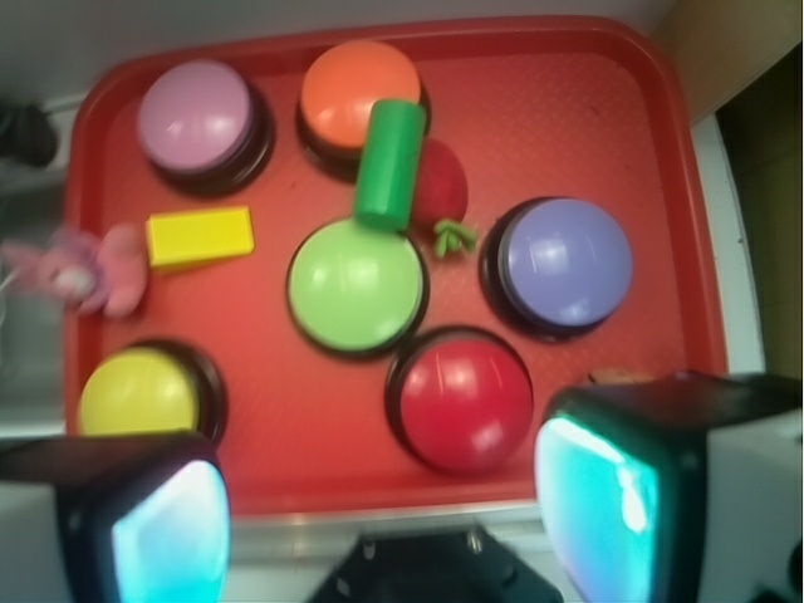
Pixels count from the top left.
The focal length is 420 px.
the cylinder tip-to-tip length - 67 millimetres
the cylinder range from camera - 203 millimetres
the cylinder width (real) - 28 millimetres
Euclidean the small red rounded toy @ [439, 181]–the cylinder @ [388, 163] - 32 millimetres
